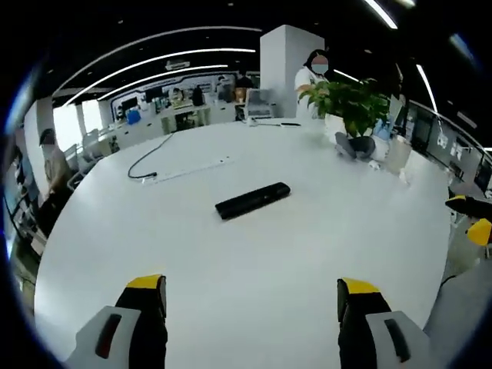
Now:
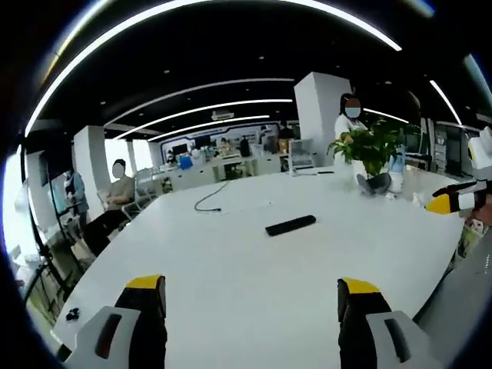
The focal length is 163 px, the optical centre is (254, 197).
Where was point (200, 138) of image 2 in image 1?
[151, 90]
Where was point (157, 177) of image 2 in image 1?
[104, 137]
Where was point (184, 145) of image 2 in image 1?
[134, 99]
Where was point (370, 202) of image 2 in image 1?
[351, 169]
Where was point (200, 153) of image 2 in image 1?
[149, 105]
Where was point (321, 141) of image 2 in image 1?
[282, 92]
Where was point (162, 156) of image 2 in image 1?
[112, 113]
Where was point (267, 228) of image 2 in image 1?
[218, 206]
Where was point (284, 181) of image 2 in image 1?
[240, 131]
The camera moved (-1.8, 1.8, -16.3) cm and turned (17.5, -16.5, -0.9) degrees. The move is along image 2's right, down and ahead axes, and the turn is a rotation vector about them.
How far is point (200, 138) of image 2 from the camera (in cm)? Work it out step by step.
Match in image 1: (151, 90)
Lens distortion: too large to triangulate
Estimated depth ≈ 428.4 cm
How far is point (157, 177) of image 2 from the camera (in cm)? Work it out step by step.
Match in image 1: (104, 137)
Lens distortion: too large to triangulate
Estimated depth ≈ 241.5 cm
